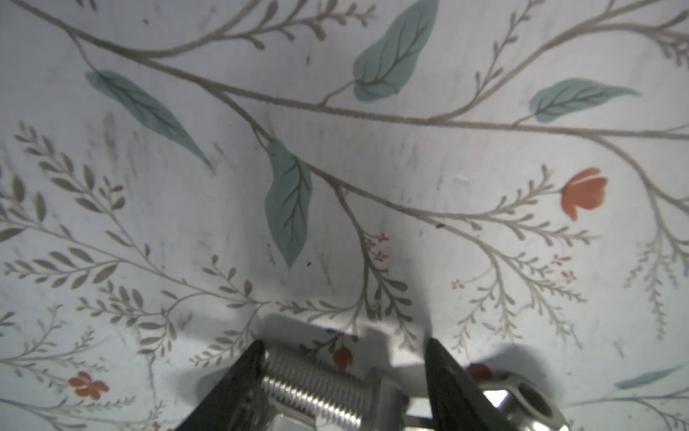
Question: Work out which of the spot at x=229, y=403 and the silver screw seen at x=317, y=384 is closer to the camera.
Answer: the spot at x=229, y=403

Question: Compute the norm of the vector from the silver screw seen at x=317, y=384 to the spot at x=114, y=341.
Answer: Around 8 centimeters, point to point.

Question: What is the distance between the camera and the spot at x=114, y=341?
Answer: The camera is 10 centimeters from the spot at x=114, y=341.

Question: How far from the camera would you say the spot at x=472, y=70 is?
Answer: It's about 7 centimeters away.

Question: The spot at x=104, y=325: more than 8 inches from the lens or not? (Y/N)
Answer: N

